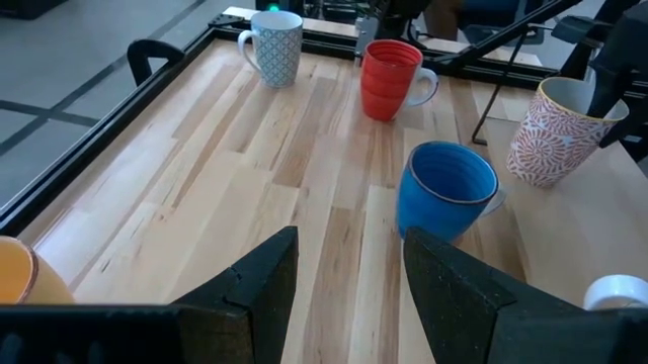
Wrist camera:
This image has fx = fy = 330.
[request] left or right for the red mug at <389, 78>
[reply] right
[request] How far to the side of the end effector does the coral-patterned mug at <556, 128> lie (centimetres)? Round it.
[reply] right by 23 cm
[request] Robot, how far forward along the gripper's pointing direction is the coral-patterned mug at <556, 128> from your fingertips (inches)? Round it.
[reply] roughly 10 in
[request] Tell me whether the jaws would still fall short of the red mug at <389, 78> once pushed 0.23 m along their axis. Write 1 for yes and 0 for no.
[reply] 1
